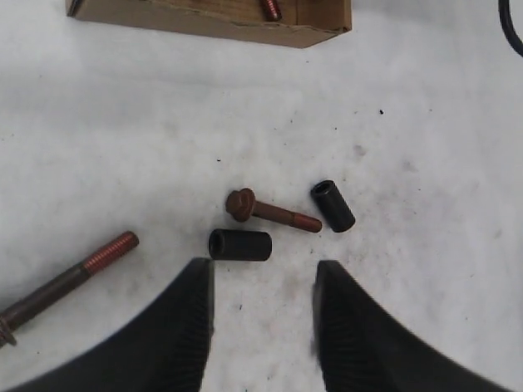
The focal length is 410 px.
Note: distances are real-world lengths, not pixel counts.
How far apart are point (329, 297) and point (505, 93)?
0.421m

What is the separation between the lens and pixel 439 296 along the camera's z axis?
36.4 cm

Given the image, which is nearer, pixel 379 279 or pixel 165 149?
pixel 165 149

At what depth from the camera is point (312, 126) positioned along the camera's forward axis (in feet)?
0.926

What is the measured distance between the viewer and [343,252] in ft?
0.985

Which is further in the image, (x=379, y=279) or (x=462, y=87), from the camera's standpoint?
(x=462, y=87)

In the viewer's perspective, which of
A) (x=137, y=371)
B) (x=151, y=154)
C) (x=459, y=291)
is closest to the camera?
(x=137, y=371)

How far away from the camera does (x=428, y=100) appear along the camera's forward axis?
1.163 ft

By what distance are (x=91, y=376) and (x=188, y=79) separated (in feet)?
0.632

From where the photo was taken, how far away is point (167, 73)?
22.4cm

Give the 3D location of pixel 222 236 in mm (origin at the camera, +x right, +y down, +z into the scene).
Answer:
(-22, 23, 228)

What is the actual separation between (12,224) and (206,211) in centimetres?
9.5

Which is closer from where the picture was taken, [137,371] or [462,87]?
[137,371]

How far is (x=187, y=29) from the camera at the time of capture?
220 mm

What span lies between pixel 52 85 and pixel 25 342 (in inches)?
4.66

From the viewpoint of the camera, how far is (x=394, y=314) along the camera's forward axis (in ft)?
1.087

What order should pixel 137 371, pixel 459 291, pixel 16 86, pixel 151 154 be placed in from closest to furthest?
pixel 137 371
pixel 16 86
pixel 151 154
pixel 459 291

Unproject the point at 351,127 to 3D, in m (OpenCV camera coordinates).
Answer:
(0.067, -0.051, 0.303)

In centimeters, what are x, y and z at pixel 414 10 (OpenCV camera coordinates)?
(12.9, -15.6, 34.3)

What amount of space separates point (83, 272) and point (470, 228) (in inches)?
13.43

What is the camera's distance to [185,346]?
0.282ft

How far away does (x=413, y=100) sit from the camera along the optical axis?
344 mm

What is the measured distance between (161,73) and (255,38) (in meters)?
0.062
